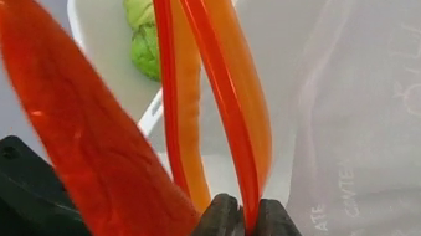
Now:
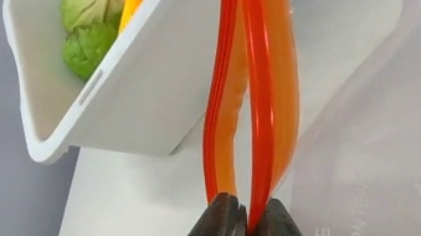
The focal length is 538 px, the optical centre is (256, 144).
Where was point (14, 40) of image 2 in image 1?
[81, 42]
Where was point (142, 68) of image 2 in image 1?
hidden
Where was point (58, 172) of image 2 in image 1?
hidden
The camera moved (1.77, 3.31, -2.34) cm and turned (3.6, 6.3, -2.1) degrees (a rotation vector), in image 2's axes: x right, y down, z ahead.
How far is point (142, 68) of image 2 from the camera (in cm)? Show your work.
Match in image 1: hidden, so can't triangulate
Estimated depth ≈ 46.1 cm
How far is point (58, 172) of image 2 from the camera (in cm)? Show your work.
Match in image 1: hidden, so can't triangulate
Estimated depth ≈ 76.5 cm
